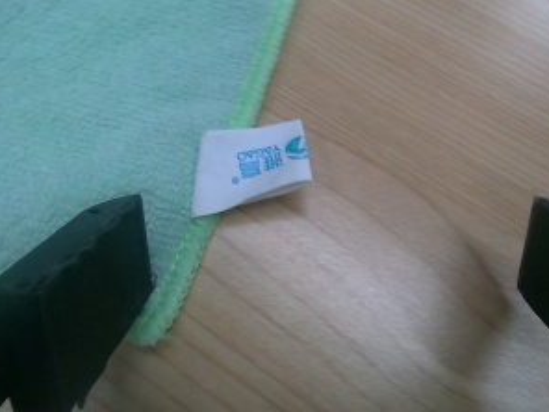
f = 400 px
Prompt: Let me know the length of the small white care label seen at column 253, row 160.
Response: Roughly 3.0 cm.

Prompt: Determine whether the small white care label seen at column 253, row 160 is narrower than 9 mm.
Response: No.

